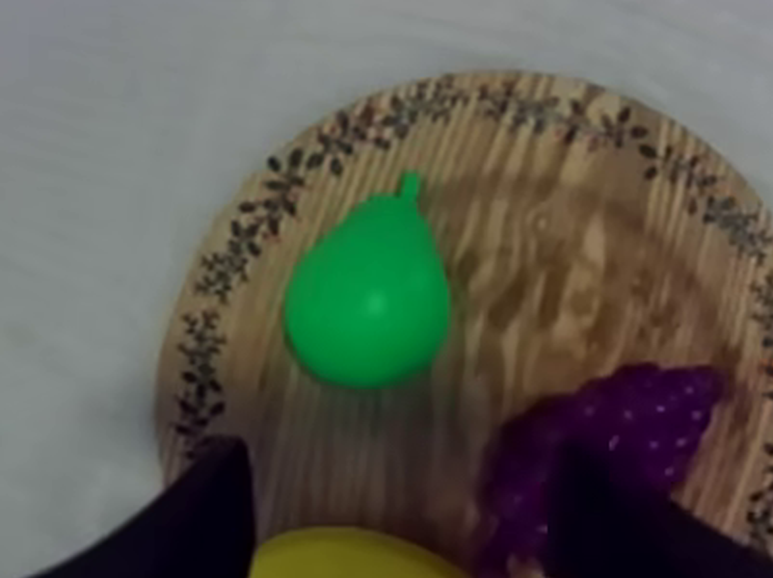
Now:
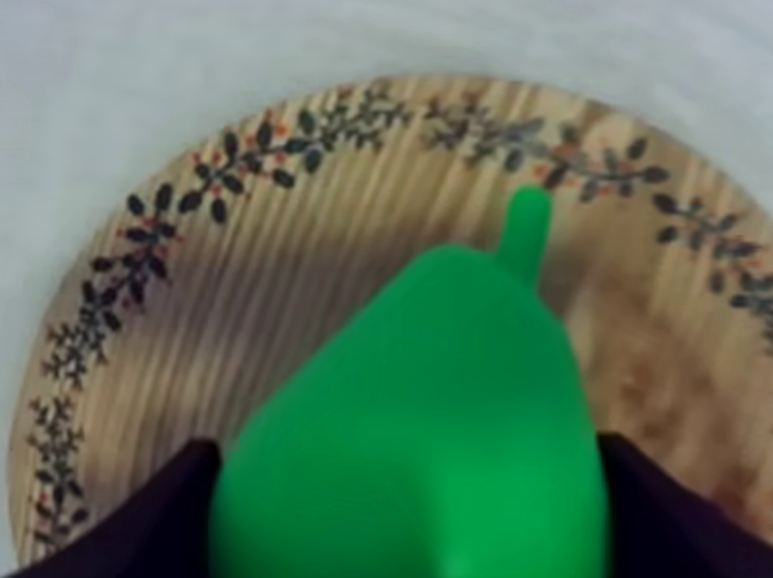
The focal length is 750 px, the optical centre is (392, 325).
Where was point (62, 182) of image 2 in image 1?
[209, 154]
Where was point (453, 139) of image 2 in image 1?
[498, 113]
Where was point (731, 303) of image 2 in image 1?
[703, 220]
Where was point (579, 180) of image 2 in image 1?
[585, 137]
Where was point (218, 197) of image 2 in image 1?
[335, 157]
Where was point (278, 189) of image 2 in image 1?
[378, 151]
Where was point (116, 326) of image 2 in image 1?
[257, 253]
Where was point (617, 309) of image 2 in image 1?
[621, 227]
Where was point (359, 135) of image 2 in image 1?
[434, 112]
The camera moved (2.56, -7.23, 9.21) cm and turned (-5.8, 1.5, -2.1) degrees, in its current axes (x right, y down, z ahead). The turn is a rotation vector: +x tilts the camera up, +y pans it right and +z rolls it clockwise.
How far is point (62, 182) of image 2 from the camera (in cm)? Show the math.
In image 1: (209, 154)
Lens distortion: too large to triangulate
Depth ≈ 25.7 cm
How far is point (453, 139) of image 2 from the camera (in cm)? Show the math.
In image 1: (498, 113)
Lens distortion: too large to triangulate
Depth ≈ 24.1 cm
